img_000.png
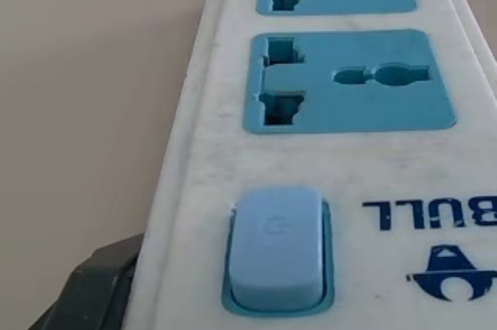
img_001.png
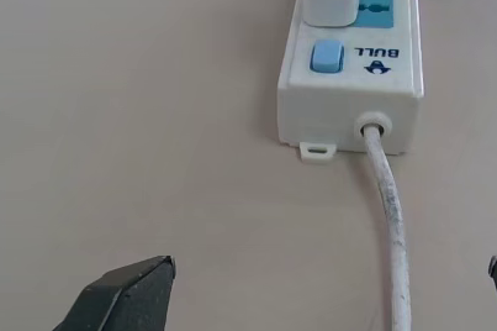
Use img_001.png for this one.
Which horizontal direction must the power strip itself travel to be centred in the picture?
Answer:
left
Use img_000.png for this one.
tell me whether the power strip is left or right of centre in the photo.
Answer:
right
